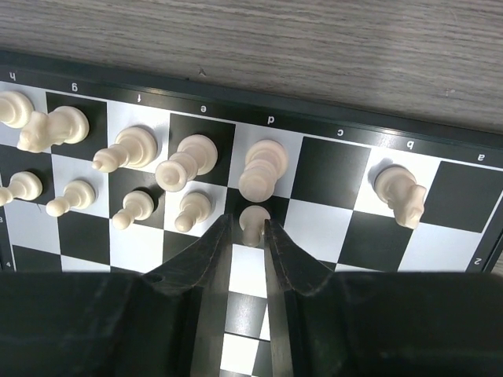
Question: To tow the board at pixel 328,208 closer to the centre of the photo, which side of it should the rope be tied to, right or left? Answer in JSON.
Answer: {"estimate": "left"}

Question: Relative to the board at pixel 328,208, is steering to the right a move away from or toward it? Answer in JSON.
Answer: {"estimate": "toward"}

